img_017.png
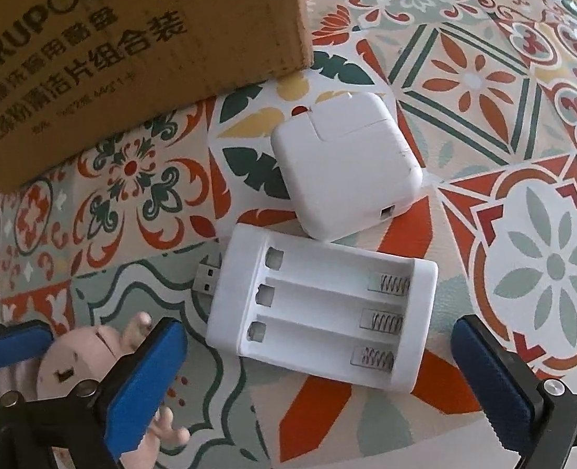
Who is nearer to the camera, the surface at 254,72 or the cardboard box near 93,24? cardboard box near 93,24
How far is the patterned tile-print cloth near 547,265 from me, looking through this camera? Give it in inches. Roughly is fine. 4
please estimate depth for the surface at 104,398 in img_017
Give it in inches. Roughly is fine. 3
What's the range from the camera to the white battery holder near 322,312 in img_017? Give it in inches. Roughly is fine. 4
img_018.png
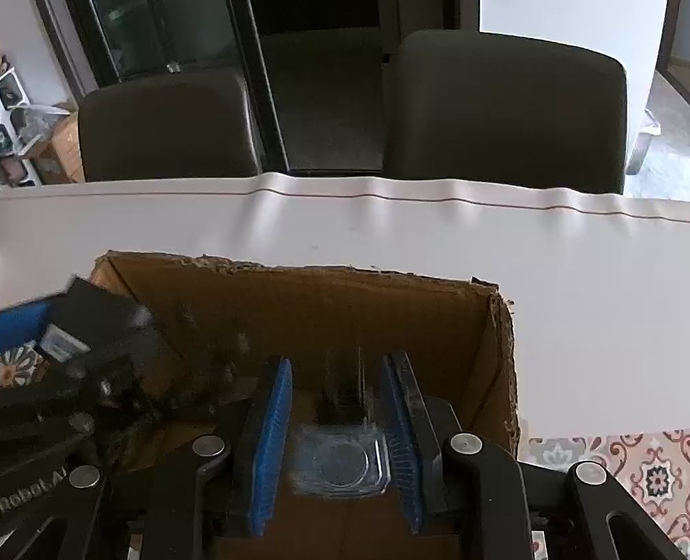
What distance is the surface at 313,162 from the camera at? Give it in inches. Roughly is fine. 68
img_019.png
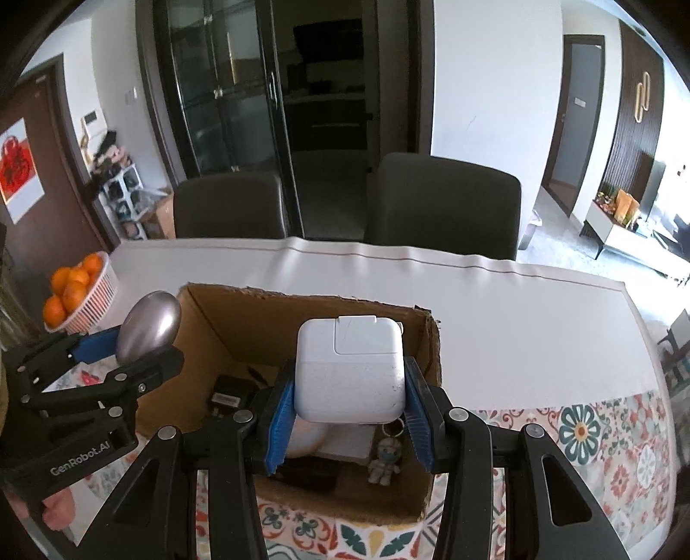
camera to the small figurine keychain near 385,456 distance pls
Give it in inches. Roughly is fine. 9
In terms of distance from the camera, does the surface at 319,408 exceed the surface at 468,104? no
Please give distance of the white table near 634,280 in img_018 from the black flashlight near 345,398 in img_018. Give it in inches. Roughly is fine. 15
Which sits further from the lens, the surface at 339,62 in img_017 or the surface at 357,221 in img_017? surface at 339,62 in img_017
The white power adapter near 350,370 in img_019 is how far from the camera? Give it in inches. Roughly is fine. 4
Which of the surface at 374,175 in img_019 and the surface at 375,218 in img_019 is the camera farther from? surface at 374,175 in img_019
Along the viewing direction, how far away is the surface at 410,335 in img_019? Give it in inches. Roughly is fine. 8
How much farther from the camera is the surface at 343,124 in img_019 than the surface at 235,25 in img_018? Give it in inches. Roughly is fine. 56
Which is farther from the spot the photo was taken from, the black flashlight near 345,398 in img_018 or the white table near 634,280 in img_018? white table
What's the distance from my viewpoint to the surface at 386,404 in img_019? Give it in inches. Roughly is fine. 4
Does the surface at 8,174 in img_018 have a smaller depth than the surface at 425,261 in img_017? no
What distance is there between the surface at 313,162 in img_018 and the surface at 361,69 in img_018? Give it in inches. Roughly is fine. 39
